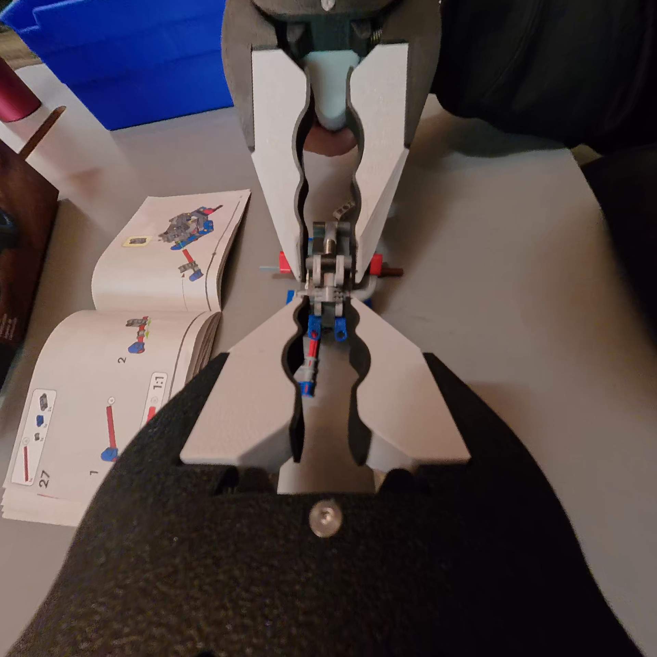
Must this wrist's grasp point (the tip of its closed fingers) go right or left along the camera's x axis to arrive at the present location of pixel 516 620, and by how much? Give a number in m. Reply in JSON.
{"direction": "right", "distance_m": 0.027}

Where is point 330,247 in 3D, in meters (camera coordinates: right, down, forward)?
(0.001, -0.043, 0.146)

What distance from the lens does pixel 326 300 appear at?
0.14 metres

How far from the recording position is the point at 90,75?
0.29 meters

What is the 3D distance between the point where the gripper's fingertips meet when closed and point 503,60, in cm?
20.0

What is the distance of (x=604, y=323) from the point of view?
0.548ft

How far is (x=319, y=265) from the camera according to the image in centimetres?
14.0

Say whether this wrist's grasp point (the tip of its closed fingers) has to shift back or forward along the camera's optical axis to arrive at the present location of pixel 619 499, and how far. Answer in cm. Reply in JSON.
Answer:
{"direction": "back", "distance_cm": 2.2}

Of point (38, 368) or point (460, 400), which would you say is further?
point (38, 368)

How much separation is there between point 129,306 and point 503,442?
24.7 cm

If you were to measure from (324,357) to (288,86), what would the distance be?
0.14m

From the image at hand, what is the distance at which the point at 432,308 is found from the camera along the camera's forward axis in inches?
7.31

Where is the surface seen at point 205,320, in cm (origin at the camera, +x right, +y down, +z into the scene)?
(-8.3, -0.5, 18.6)

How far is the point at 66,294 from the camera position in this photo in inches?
9.11

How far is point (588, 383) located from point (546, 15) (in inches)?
8.73

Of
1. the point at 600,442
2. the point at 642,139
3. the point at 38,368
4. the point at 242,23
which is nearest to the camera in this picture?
the point at 242,23

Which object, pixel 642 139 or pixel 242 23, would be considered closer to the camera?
pixel 242 23

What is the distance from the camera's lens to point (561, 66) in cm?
18.2

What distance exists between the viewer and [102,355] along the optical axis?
0.580ft

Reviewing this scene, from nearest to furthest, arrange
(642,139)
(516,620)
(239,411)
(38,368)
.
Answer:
(516,620) → (239,411) → (38,368) → (642,139)

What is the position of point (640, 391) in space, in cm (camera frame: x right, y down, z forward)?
(16.9, 3.4, 14.9)

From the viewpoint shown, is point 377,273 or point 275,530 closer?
point 275,530

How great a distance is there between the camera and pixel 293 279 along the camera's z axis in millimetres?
210

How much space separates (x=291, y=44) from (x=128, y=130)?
337 millimetres

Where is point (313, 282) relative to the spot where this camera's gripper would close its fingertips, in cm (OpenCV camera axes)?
(-0.8, -0.9, -1.0)

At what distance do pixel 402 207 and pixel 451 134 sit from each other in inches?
4.12

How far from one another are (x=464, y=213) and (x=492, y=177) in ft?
0.16
